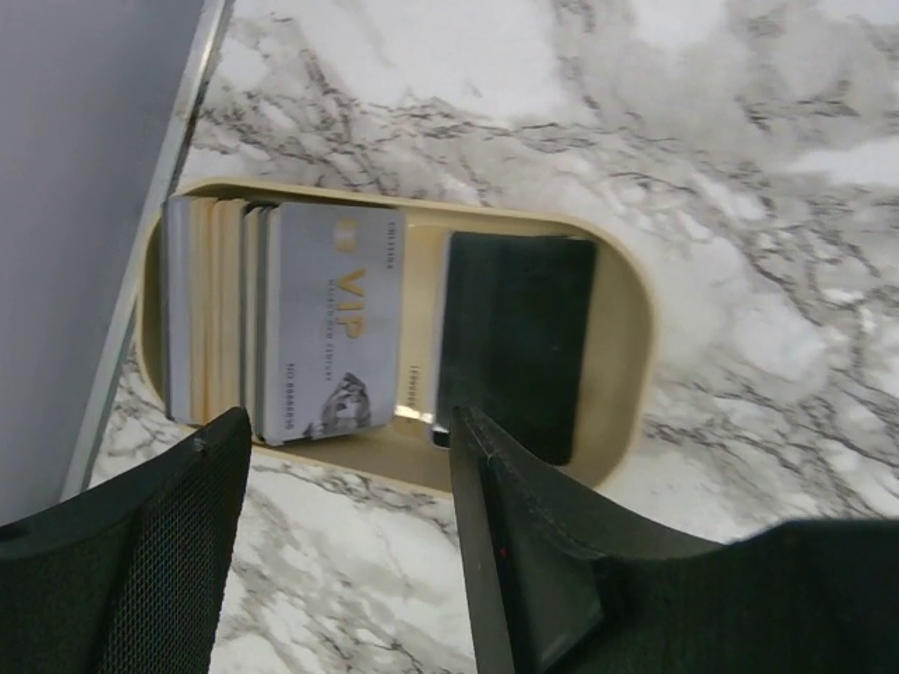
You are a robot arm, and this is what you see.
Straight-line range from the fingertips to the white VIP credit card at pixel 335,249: nine centimetres.
